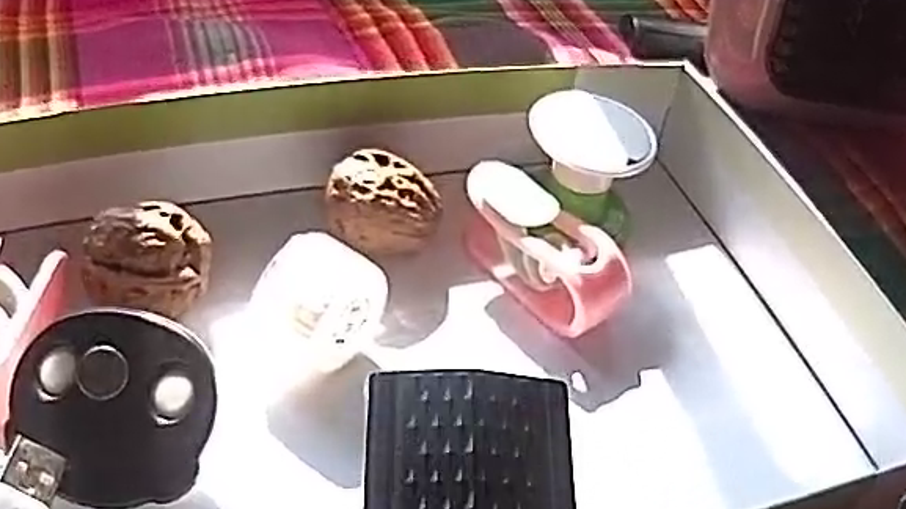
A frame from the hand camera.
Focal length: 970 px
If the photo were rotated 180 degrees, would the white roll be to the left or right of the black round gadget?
left

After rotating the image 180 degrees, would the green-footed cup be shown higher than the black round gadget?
no

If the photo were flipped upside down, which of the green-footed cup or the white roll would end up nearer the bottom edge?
the green-footed cup

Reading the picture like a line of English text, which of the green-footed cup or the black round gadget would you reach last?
the green-footed cup

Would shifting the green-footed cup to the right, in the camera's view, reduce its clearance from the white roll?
no

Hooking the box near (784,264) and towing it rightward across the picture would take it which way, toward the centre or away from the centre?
away from the centre

